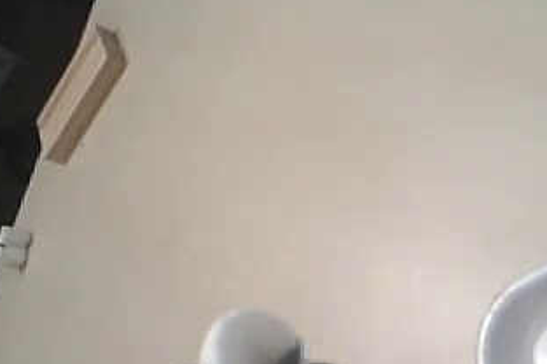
Q: how long is the wooden block at (x=96, y=67) actually, not in the image
Tell me briefly.
A: Measured along its longest side, the wooden block at (x=96, y=67) is about 12.1 centimeters.
Q: Estimate depth: the wooden block at (x=96, y=67). Tell me briefly.
A: From the viewpoint of this photo, the wooden block at (x=96, y=67) is 70.1 centimeters away.
